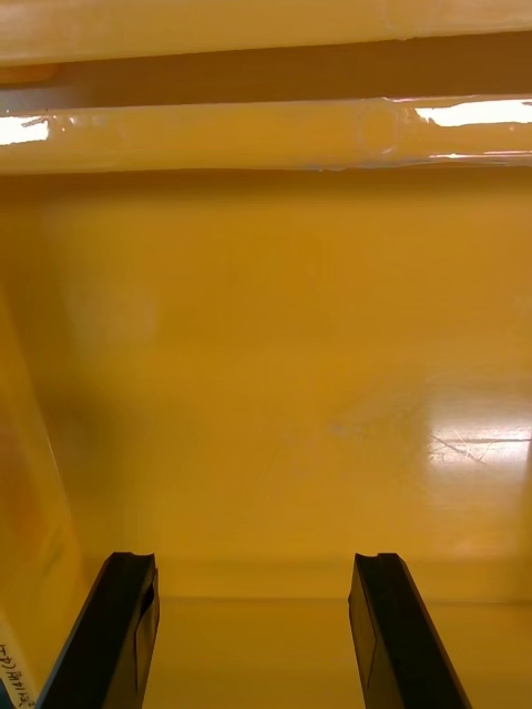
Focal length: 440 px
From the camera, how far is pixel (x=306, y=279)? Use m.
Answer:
0.194 m
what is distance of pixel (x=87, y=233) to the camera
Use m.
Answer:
0.188 m
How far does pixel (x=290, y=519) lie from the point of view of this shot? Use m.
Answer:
0.258 m
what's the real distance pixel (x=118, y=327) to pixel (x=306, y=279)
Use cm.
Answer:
9.1 cm
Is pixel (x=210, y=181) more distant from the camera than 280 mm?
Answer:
No
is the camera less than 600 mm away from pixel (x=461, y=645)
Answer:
Yes
